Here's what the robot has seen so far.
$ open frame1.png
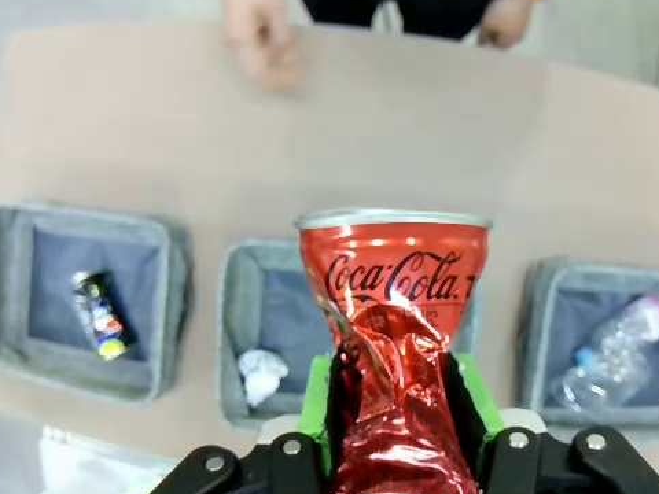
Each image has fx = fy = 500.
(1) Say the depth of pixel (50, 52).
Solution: roughly 64.7 cm
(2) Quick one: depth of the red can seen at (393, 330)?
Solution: roughly 12.6 cm
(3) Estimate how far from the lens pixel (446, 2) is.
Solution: roughly 65.1 cm
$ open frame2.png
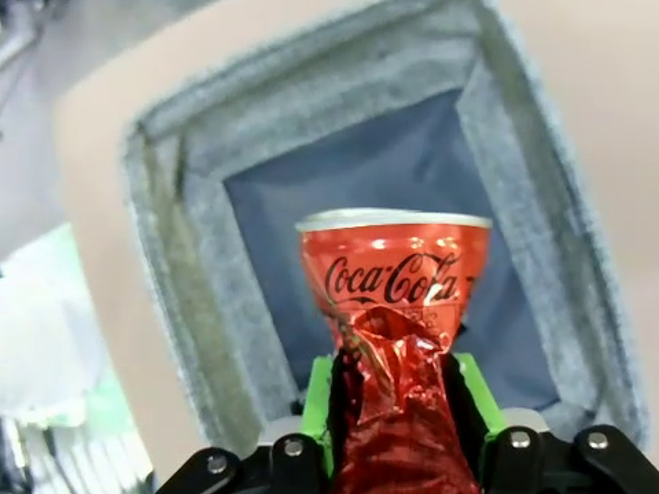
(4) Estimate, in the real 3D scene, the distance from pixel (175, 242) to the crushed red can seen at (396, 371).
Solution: roughly 21.1 cm
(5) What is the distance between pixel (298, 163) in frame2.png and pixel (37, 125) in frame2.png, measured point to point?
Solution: roughly 150.7 cm
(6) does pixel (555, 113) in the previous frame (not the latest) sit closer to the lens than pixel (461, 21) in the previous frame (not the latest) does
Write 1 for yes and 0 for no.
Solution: 1
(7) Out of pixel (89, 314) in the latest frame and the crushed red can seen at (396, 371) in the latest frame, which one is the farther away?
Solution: pixel (89, 314) in the latest frame
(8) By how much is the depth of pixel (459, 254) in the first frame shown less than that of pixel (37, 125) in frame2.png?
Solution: 131.0 cm
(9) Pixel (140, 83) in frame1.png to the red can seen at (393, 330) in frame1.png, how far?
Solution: roughly 63.1 cm
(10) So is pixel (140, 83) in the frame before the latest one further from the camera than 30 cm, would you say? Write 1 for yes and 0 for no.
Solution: 1
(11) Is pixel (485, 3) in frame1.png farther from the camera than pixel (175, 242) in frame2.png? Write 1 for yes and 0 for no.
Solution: 1
